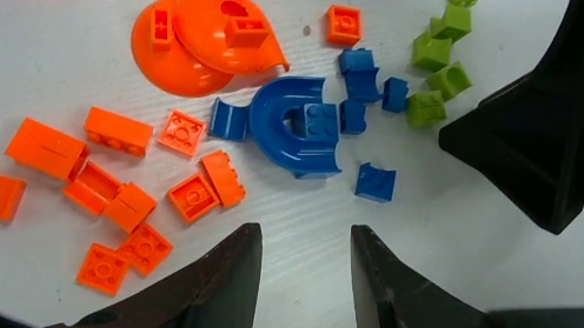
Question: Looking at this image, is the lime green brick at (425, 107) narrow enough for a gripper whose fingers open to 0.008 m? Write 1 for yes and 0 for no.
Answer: 0

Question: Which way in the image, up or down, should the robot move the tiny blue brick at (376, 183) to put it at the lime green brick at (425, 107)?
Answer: up

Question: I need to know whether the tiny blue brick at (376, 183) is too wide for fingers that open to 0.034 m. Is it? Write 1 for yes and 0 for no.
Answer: 0

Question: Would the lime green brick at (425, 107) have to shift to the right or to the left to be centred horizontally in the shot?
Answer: left

